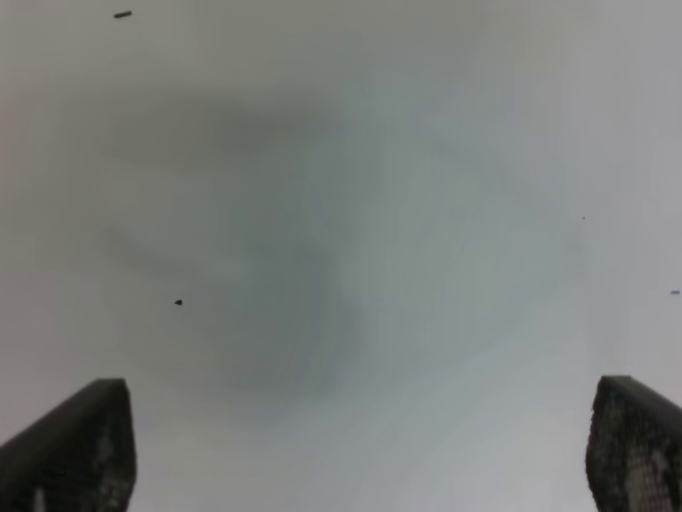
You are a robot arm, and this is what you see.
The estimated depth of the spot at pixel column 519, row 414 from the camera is 26.9 cm.
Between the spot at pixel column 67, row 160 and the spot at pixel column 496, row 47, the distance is 18.7 cm.
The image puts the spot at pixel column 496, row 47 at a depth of 28.2 cm.
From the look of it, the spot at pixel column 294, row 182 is 27.4 cm from the camera.
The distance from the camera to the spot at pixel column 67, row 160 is 27.2 cm.
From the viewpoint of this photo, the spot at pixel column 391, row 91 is 27.9 cm away.
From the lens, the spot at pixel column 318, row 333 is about 26.9 cm away.
